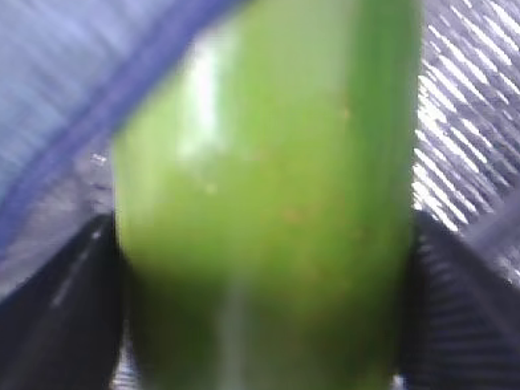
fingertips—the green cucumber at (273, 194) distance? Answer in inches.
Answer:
About 1.1 inches straight-line.
